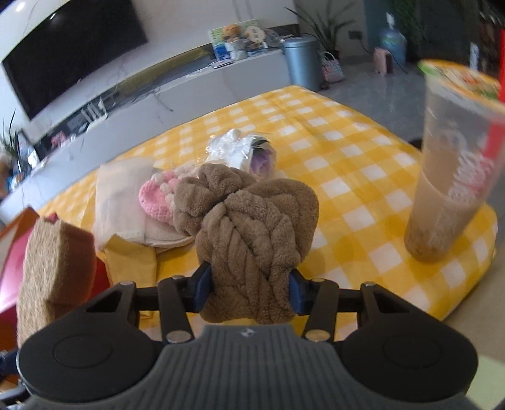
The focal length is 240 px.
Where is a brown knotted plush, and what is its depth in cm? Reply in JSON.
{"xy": [256, 235], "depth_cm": 12.7}
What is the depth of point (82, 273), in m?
0.11
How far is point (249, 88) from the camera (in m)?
1.50
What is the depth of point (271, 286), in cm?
12.0
